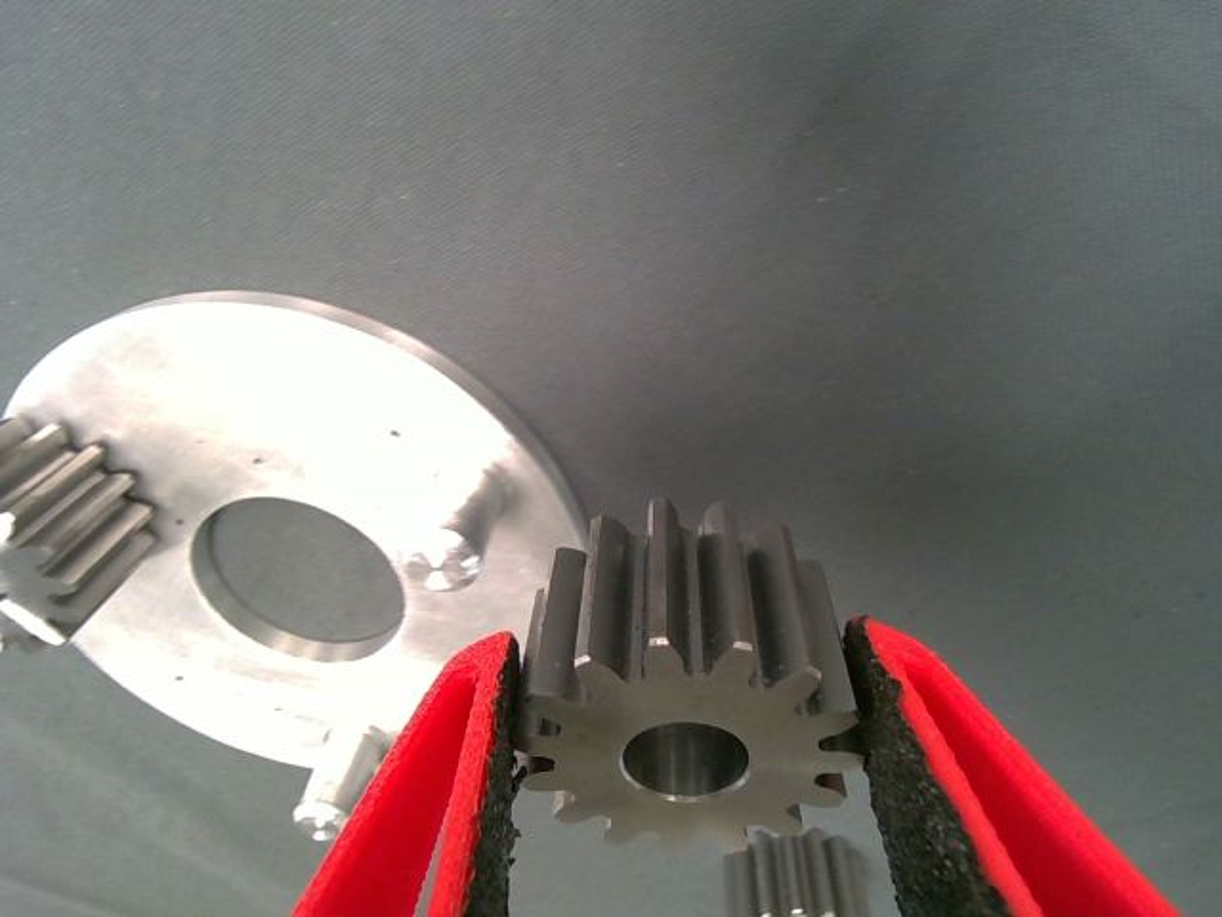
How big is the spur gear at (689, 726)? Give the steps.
Physical size: about 4.2 cm
Edges: (682, 842), (703, 520)
Size in the image = sqrt((703 - 682)^2 + (842 - 520)^2) = 323 px
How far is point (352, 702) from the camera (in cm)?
18.7
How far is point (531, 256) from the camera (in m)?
0.132
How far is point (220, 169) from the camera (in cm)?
12.7
